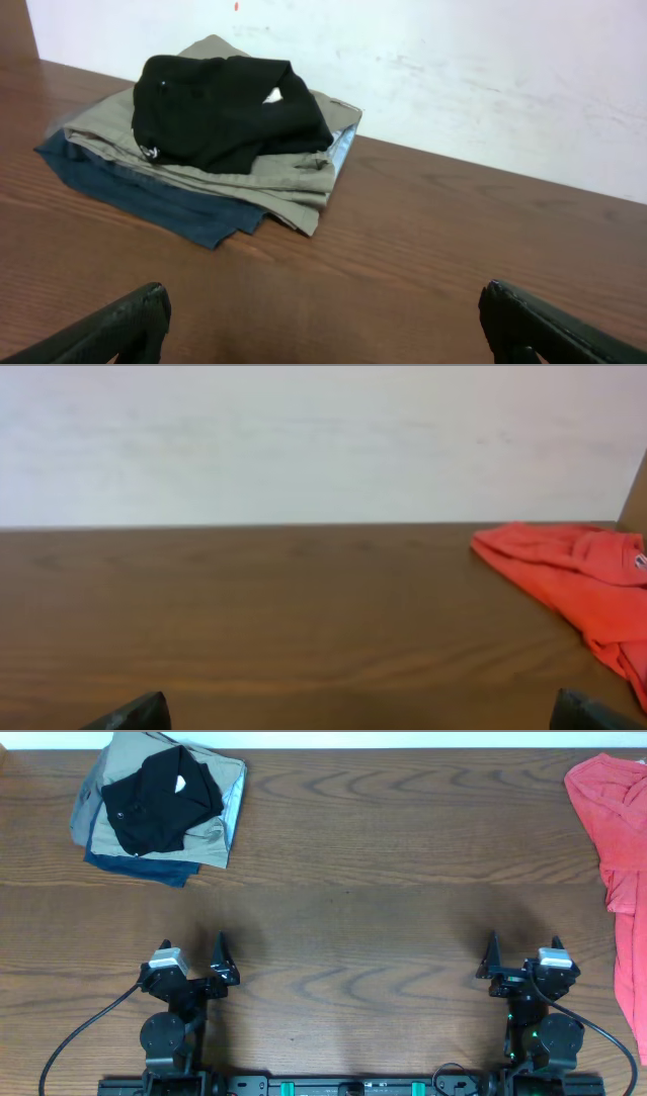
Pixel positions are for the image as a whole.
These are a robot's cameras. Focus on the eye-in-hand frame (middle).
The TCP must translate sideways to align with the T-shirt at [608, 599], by 279 millimeters to the right.
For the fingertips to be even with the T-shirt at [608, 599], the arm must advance 315 millimeters.
